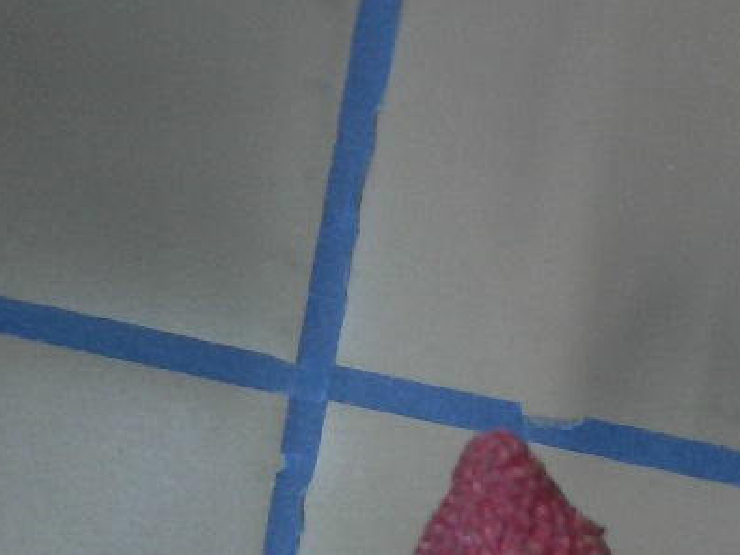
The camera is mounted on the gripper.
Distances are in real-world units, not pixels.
Please compute the straight-line distance between the point at (13,541) and the point at (263,466). Answer: About 7.3 centimetres, straight-line.
Could you estimate how far the point at (414,339) is from the camera? Answer: The point at (414,339) sits about 21.6 centimetres away.
Tell me how far it is between the point at (151,256) and the point at (563,421). Answer: Looks like 11.1 centimetres.
What depth does the camera see the point at (345,53) at? Answer: Looks like 20.6 centimetres.
Taking 30 centimetres as the threshold, is the point at (13,541) beyond it from the camera? (yes/no) Answer: no
How much distance separates the camera from the point at (563,421)? Answer: It's about 21.5 centimetres away.
At what distance from the camera does the point at (263,466) appear? Answer: 22.6 centimetres, roughly.
